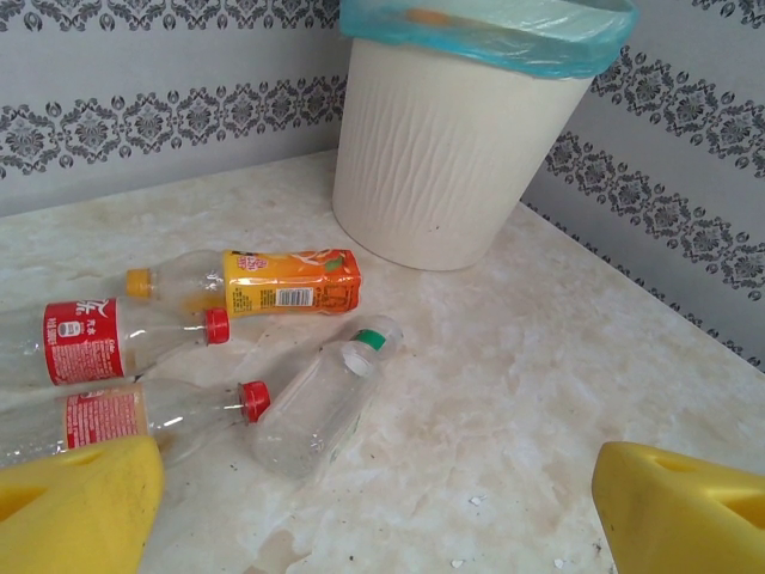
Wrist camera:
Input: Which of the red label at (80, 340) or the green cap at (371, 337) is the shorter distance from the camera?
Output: the red label
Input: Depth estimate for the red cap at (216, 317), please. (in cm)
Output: 38.7 centimetres
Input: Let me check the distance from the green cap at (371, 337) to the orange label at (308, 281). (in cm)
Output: 7.7 centimetres
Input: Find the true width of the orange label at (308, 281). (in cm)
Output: 5.3 centimetres
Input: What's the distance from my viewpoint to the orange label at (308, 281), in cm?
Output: 42.6 centimetres
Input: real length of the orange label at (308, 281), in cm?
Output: 12.0 centimetres
